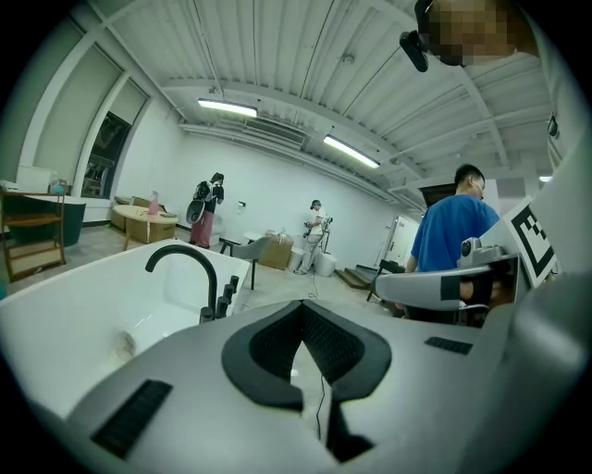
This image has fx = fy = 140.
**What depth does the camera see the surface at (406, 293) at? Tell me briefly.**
Looks like 0.3ft.

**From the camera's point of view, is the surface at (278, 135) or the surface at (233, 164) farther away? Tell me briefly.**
Probably the surface at (233, 164).

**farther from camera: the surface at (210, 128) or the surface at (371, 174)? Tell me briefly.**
That would be the surface at (371, 174).

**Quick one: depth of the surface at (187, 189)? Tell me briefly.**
Roughly 9.2ft.

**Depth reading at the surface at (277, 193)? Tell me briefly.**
About 10.8ft from the camera.

